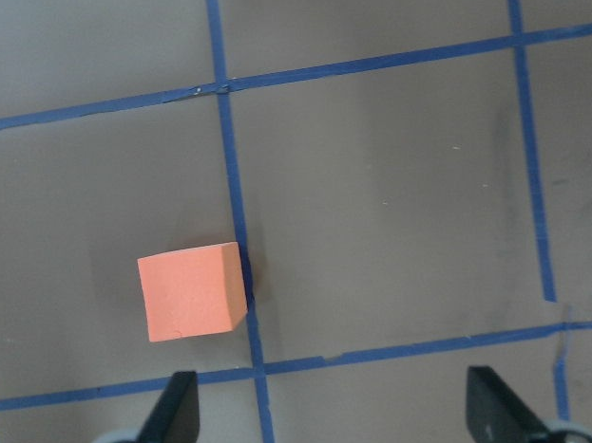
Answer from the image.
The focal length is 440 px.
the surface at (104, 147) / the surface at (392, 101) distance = 9.6 inches
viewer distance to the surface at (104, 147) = 14.5 inches
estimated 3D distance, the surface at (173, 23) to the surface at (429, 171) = 9.6 inches
